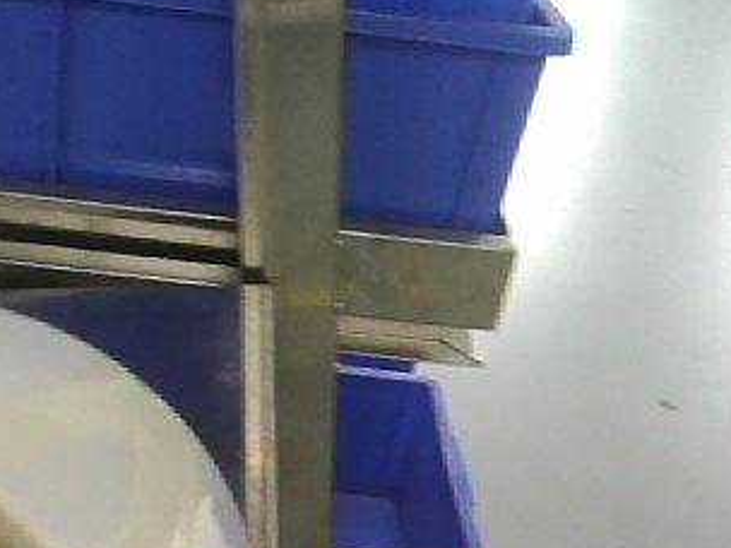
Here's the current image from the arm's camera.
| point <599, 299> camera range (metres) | 2.253 |
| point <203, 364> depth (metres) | 0.674 |
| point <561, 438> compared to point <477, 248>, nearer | point <477, 248> |
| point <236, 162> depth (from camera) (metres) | 0.723 |
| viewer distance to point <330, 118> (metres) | 0.696 |
